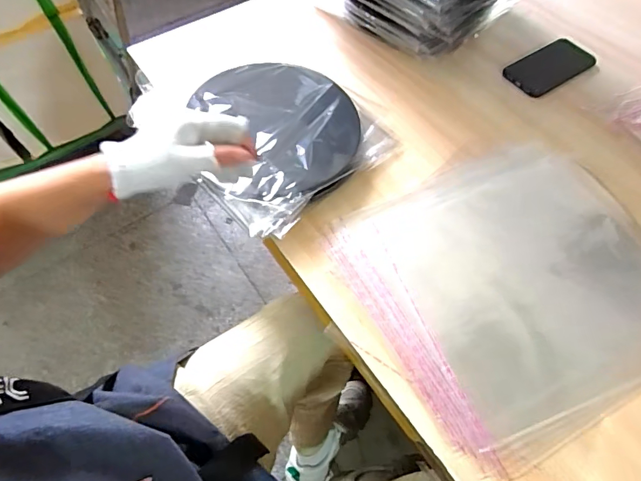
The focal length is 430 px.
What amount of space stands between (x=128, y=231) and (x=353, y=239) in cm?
117.1

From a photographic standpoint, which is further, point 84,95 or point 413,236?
point 84,95

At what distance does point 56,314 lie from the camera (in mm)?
1338

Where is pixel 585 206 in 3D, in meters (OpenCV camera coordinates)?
(0.352, -0.046, 0.568)

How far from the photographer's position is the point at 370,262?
529 millimetres

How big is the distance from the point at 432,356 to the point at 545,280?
0.182 meters

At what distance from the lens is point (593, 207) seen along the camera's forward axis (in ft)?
1.863

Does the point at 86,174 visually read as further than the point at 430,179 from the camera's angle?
No

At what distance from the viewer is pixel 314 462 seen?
2.790 feet

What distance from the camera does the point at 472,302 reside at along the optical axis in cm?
51.2

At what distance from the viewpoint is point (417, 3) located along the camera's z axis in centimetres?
59.1

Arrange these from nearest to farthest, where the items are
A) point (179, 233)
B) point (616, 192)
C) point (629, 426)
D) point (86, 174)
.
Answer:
point (86, 174) → point (629, 426) → point (616, 192) → point (179, 233)

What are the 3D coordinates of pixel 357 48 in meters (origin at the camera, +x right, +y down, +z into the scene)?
(0.065, -0.337, 0.747)

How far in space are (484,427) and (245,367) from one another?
0.287 metres

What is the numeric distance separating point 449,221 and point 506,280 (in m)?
0.102

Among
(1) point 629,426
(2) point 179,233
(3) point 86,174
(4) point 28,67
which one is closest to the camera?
(3) point 86,174

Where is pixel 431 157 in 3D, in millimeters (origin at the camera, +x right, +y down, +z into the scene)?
(159, -119, 609)

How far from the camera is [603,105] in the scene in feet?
2.151

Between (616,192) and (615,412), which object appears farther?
(616,192)

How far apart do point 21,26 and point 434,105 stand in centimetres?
114.5

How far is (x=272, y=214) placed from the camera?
527 millimetres

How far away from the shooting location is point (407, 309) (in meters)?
0.500

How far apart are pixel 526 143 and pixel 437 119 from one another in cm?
13.2
